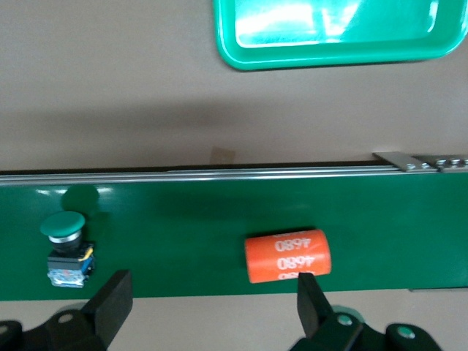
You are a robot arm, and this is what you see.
Would moving right or moving left take the gripper toward the green button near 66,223? -> Left
What lateral direction should the gripper take to retreat from the green tray near 262,34? -> Left
moving the gripper 7.9 cm forward: do the fingertips end up short of the green tray near 262,34? -> Yes
To get to the green tray near 262,34, does the green button need to travel up or down in the frame? -> Up
